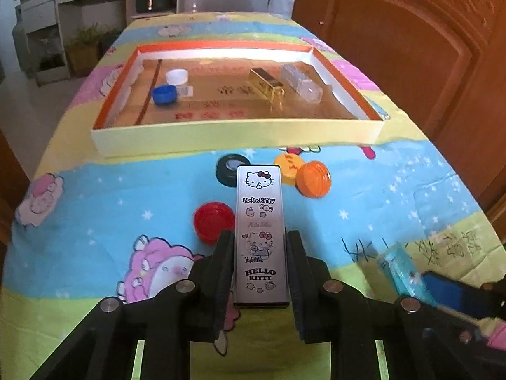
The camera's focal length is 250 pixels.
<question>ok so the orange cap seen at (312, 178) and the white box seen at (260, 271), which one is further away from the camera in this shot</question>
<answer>The orange cap</answer>
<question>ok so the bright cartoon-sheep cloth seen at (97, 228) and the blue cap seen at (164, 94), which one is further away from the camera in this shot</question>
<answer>The blue cap</answer>
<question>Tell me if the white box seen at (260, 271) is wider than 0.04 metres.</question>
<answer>No</answer>
